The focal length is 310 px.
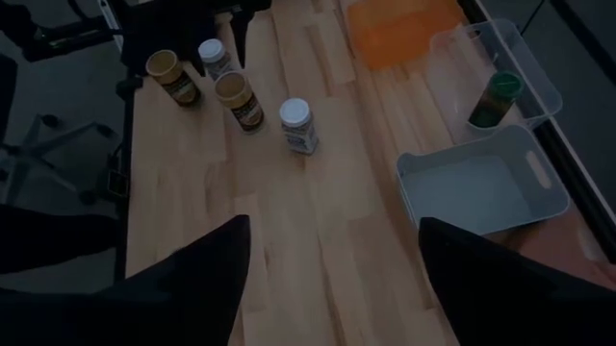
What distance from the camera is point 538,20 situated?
1.595 m

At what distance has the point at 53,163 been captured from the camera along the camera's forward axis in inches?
68.46

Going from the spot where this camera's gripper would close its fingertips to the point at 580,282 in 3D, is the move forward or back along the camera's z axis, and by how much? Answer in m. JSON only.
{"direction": "back", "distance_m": 0.047}

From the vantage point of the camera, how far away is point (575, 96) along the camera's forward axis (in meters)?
1.406

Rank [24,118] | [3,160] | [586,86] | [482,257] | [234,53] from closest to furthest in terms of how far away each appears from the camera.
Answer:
[482,257] → [234,53] → [586,86] → [3,160] → [24,118]

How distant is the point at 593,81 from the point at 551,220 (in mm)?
1462

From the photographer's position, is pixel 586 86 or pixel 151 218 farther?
pixel 586 86

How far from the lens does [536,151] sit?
0.439 meters

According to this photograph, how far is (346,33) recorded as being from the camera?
0.667 meters

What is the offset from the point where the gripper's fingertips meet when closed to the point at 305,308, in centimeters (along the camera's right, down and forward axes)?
(-1.9, 17.8, 35.5)

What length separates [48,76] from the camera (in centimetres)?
200.3

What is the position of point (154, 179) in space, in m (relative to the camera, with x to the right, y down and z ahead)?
(-0.295, 0.007, 0.588)

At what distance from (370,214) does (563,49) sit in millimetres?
1652

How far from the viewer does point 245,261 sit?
0.332 feet

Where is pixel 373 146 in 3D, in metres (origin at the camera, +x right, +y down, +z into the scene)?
(0.110, -0.051, 0.553)

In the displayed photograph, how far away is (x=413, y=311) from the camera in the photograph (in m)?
0.443

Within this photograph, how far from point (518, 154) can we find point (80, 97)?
7.456 ft

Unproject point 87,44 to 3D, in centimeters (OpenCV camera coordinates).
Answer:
(-55.6, -32.4, 76.9)

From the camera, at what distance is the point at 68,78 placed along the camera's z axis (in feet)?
6.468

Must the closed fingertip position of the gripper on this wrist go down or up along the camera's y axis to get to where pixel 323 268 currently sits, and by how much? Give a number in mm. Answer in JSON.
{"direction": "down", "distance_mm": 125}

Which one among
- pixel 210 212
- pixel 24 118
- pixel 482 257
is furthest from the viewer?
pixel 24 118

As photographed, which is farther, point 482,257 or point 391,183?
point 391,183

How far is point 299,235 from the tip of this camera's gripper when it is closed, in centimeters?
40.8

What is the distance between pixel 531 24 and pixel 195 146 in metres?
1.820

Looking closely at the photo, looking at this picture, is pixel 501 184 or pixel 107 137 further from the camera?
pixel 107 137

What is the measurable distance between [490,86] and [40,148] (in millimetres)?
2105

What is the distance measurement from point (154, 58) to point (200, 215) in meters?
0.292
